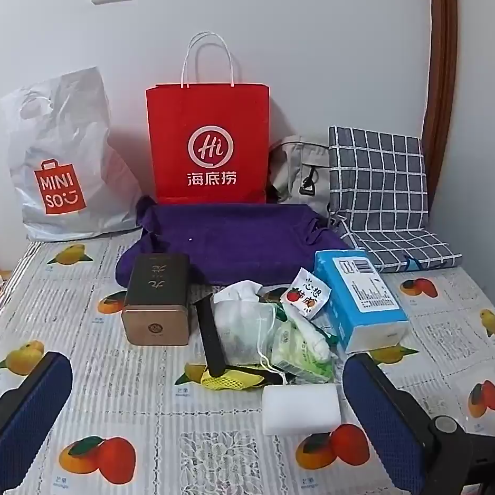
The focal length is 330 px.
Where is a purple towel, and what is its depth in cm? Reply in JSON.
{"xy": [232, 242], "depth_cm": 59.8}
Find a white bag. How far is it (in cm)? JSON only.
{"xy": [77, 190], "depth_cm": 52.9}
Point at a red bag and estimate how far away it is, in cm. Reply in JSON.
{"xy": [209, 133], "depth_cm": 57.4}
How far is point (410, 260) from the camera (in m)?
0.514
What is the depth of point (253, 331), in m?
0.371
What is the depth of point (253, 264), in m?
0.490
